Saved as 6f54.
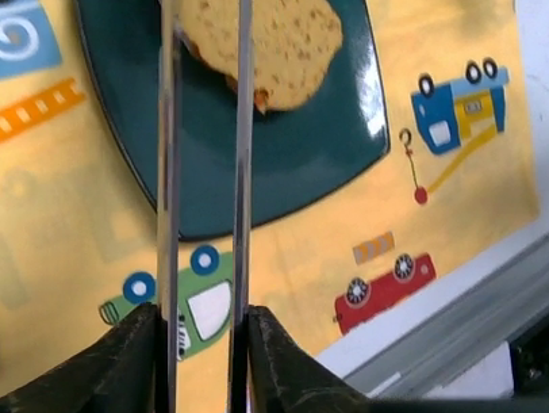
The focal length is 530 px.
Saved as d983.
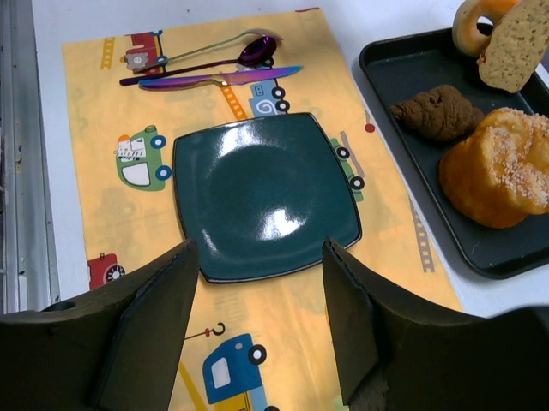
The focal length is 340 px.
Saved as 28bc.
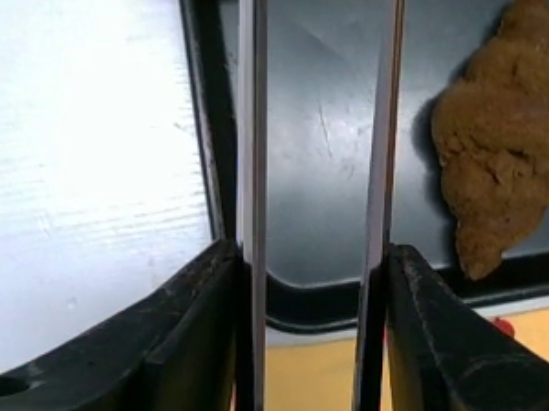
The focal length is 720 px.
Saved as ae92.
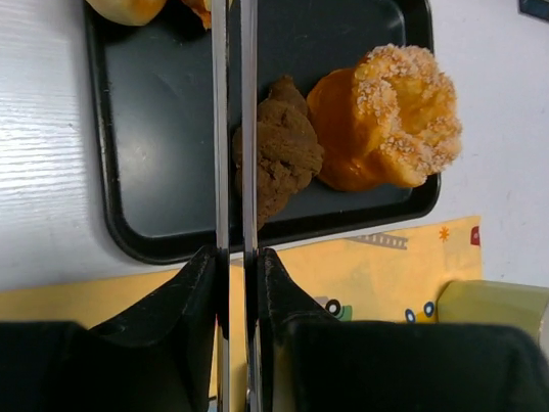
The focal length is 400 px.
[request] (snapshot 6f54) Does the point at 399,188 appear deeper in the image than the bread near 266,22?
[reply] yes
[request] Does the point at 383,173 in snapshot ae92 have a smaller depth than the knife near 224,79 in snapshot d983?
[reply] yes
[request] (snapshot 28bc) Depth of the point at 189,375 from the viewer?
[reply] 0.103 metres
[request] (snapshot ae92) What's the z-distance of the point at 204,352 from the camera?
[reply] 0.098 metres
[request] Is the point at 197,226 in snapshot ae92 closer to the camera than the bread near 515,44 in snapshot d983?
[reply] yes
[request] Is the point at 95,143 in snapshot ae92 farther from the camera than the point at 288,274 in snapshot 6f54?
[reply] no
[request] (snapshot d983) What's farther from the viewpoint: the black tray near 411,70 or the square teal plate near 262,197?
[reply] the black tray
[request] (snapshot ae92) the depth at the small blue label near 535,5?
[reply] 0.612 metres
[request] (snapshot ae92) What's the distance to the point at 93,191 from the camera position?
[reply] 0.254 metres
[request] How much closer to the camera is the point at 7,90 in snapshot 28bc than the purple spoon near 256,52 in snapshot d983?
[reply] 0.129 metres
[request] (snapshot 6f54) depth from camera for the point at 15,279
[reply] 0.244 metres
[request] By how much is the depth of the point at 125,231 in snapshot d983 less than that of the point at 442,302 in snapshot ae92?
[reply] 0.108 metres
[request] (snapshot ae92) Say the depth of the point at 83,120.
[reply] 0.251 metres
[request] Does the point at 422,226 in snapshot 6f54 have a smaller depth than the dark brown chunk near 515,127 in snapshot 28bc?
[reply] no
